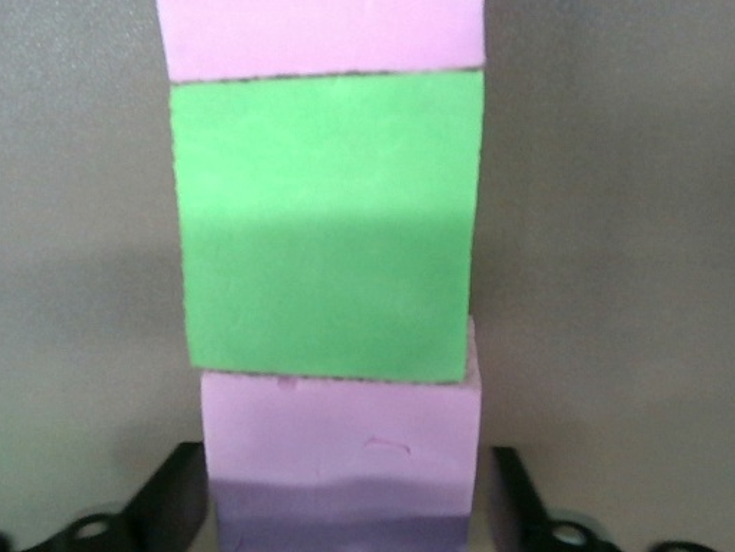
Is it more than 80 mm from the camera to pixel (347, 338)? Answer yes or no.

Yes.

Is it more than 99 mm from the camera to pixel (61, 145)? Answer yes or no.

Yes.

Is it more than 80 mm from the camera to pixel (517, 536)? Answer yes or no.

Yes.

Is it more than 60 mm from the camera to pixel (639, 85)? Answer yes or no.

Yes.

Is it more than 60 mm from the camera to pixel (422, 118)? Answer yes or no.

Yes.

